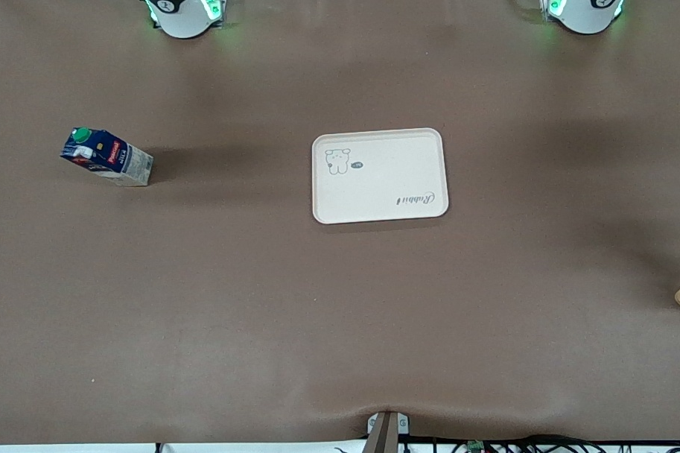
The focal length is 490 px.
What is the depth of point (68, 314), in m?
1.043
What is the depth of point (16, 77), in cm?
125.7
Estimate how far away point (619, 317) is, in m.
1.016
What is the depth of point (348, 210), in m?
1.109
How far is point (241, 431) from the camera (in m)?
0.959
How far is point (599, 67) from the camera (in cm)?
122.5
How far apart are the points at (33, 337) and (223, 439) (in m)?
0.462
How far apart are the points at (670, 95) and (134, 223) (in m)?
1.307
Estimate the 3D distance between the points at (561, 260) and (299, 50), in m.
0.815
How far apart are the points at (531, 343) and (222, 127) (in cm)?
85.6
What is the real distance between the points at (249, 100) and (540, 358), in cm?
88.5
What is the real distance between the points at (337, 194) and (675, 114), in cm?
83.4
